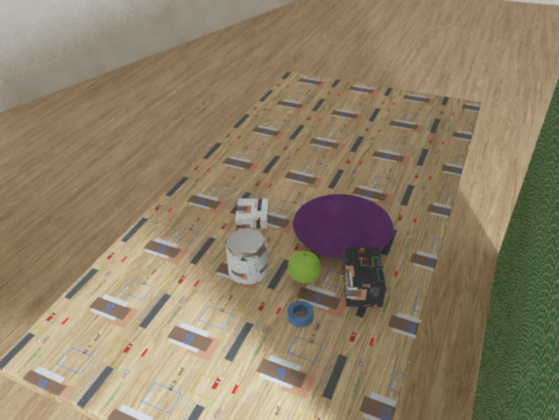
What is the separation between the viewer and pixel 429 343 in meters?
1.816

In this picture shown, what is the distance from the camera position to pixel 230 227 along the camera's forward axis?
128.7 centimetres

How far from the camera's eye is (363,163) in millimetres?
1498

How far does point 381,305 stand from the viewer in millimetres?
1072

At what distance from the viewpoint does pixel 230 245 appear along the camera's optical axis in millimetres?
1091

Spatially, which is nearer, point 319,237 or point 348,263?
point 348,263

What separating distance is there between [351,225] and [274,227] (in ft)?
0.626

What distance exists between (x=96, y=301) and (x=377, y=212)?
2.288ft

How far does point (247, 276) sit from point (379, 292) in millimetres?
282

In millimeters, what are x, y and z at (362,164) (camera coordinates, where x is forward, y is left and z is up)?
(1495, -241, 132)

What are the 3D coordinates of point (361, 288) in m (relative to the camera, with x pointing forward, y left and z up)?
(1.043, -0.166, -0.160)

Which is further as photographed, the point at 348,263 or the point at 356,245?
the point at 356,245

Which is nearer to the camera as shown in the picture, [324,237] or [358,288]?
[358,288]

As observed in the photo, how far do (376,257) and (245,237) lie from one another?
28.5 centimetres

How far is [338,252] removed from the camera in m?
1.191

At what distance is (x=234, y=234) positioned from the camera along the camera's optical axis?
111.8 centimetres

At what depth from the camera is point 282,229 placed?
4.186 ft
